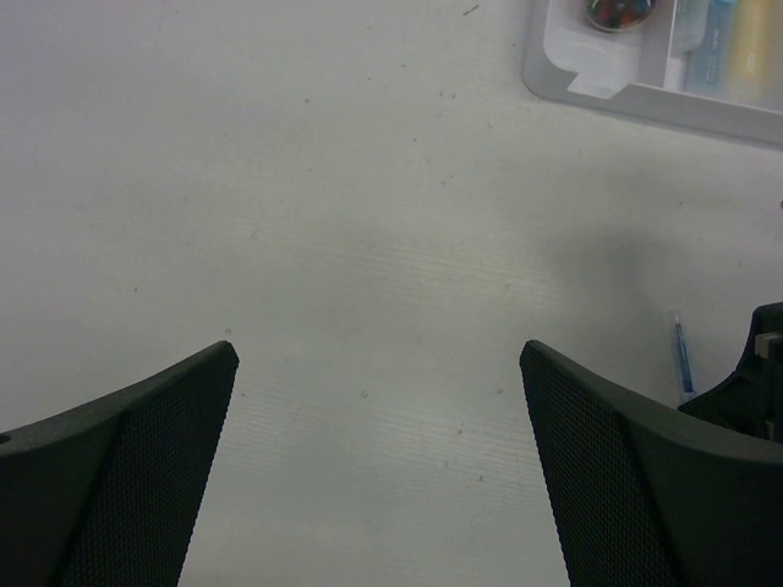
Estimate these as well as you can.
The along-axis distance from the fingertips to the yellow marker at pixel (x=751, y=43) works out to 25.2 cm.
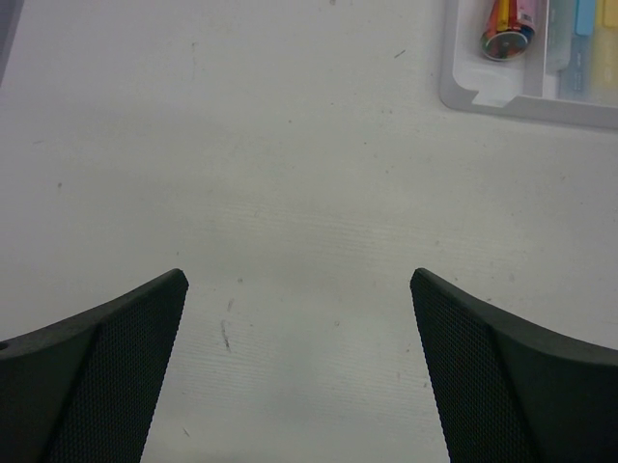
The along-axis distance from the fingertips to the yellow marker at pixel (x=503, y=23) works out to 26.0 cm.
